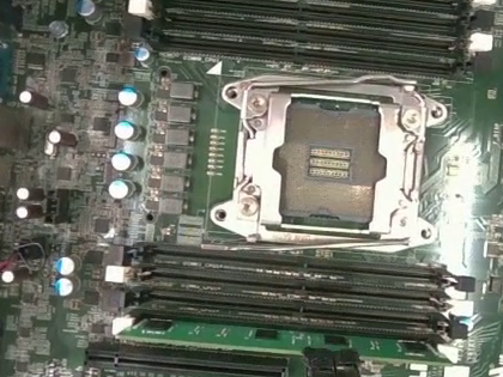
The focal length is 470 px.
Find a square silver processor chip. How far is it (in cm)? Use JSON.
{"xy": [329, 154], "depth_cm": 21.7}
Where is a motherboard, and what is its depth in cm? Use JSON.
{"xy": [279, 158], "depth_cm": 21.6}
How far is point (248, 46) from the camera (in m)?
0.216
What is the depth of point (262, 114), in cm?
21.3
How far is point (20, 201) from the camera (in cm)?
20.9
